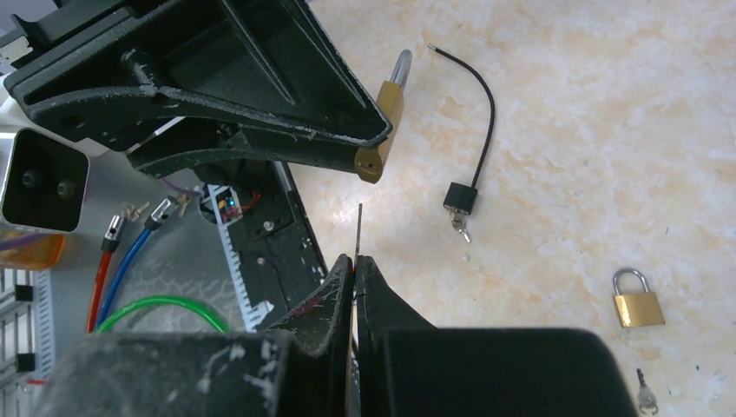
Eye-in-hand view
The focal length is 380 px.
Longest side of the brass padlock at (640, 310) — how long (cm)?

5.7cm

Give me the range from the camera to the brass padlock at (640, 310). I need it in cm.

36.6cm

